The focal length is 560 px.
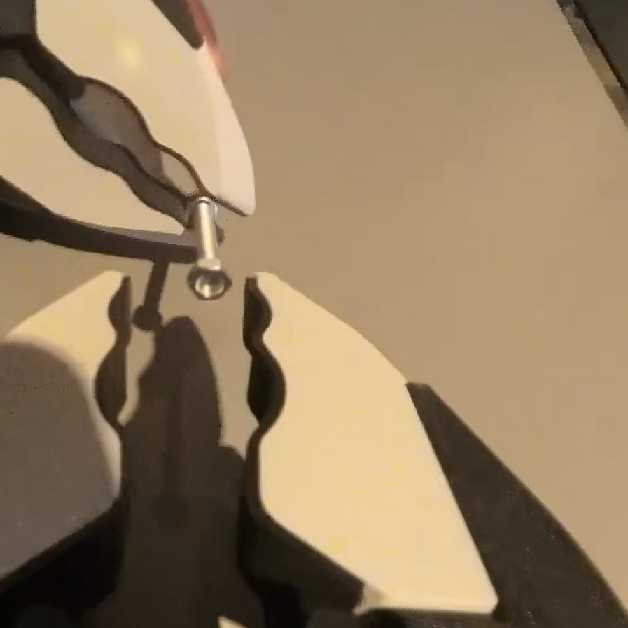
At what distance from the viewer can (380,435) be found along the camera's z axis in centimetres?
8.5

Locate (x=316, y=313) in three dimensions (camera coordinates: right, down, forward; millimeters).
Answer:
(-1, 0, 110)

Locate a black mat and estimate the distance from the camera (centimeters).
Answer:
[621, 6], 42.9 centimeters

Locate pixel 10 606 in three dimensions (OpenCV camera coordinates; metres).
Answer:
(-0.033, 0.033, 0.056)

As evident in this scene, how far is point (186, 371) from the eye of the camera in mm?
184

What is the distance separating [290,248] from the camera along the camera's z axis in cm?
22.6

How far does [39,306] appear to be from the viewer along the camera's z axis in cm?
17.0

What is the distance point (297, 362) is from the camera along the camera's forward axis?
9.7cm

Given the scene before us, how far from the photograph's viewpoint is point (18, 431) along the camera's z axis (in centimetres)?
7.3

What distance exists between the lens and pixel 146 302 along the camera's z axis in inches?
7.40

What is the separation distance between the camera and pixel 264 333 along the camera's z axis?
101 millimetres
